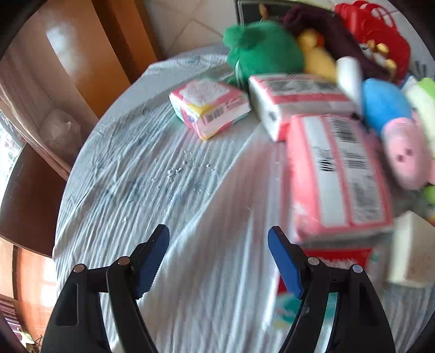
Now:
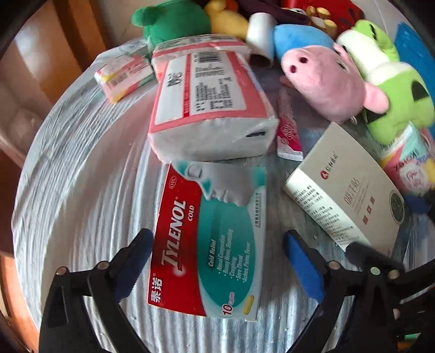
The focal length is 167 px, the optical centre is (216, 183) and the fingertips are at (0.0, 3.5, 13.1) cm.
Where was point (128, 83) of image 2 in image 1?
[224, 120]
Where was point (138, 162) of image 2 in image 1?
[263, 233]
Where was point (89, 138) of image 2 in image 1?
[179, 183]
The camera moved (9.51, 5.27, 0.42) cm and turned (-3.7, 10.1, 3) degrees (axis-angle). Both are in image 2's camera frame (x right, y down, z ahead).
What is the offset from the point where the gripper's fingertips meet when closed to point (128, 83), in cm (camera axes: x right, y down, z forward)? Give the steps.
Match in image 1: (224, 120)
Lens distortion: too large to triangulate
Estimated depth: about 17.5 cm
Right of the camera: about -12.1 cm
Down from the camera: about -13.6 cm
From the fingertips = (right, down, depth) - fingertips = (-12.1, -13.6, 17.5) - (0.0, 3.5, 13.1) = (-12.1, -17.1, 4.4) cm
If I closed now, would that point be between the fingertips? no
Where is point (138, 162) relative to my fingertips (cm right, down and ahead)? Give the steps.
Match in image 1: (263, 233)
Lens distortion: too large to triangulate
Estimated depth: about 15.1 cm
Right of the camera: about -7.7 cm
Down from the camera: about -2.0 cm
From the fingertips = (right, down, depth) - fingertips = (-7.7, -2.0, 15.1) - (0.0, 3.5, 13.1) = (-7.7, -5.5, 2.0) cm
If I closed now, would that point be between the fingertips? no
